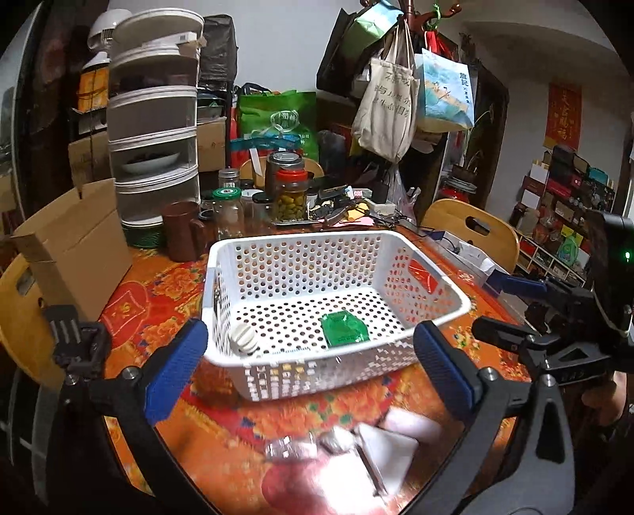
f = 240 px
estimated depth of point 269,362 (meters): 0.182
depth difference (the brown mug at 180,232 farther than the green packet at 343,330) (meters): 0.112
the white perforated basket at 432,279/point 481,168 farther from lens: point 481,168
camera-to-point 289,98 distance (meters): 0.954
the green packet at 343,330 distance from the white perforated basket at 432,279 (meters): 0.150
which nearer point 326,158 vs point 264,317: point 264,317
Euclidean point 269,362–the brown mug at 180,232 (meters): 0.386
